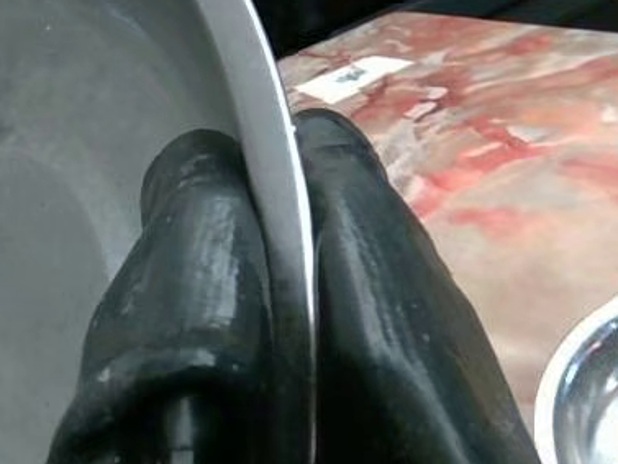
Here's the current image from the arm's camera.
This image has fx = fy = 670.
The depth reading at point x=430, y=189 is 17.1 inches.
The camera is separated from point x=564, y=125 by 18.1 inches.
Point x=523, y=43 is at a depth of 25.4 inches.
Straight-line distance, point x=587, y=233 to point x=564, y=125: 5.8 inches.
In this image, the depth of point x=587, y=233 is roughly 13.2 inches.
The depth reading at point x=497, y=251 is 13.6 inches.
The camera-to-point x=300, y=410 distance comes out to 2.5 inches.
